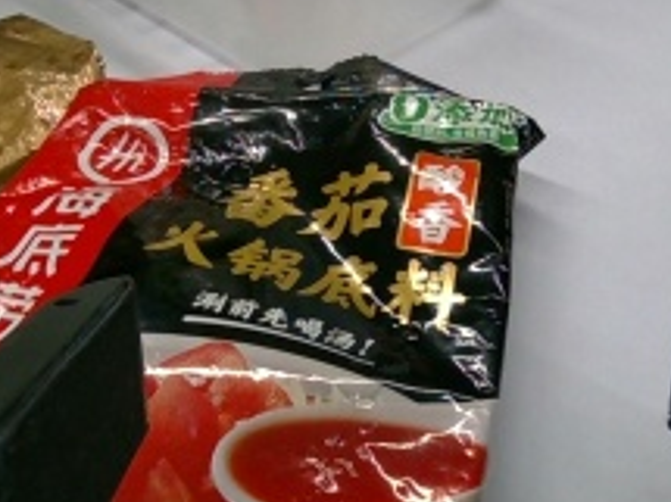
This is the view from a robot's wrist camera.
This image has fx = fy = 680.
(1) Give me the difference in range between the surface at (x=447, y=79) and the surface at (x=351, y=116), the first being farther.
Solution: 7.1 centimetres.
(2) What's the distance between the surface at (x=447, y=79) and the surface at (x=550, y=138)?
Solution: 5.1 centimetres.
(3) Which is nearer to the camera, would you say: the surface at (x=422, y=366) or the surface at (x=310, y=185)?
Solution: The surface at (x=422, y=366).
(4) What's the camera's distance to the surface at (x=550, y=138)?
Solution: 23.5 centimetres.
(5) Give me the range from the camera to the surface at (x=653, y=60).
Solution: 26.5 centimetres.
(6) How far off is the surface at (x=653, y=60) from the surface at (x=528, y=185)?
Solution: 9.3 centimetres.
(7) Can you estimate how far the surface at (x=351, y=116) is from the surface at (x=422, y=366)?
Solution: 8.3 centimetres.
